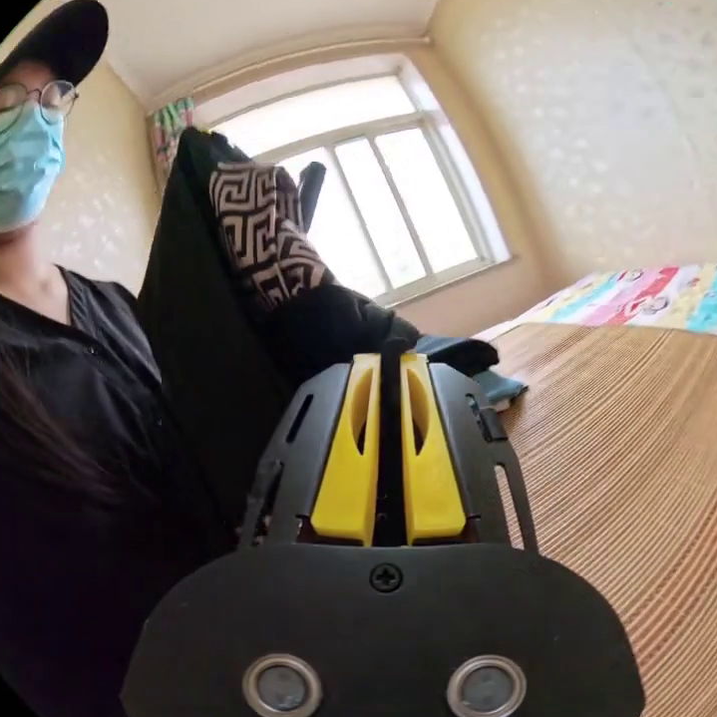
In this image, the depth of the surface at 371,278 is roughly 1.86 meters.
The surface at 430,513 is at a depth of 0.06 meters.
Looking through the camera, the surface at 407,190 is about 1.80 meters away.
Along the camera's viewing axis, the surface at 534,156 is 1.29 meters out.
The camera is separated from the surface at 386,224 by 1.82 meters.
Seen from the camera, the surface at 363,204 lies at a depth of 1.79 meters.
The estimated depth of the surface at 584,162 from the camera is 0.98 meters.
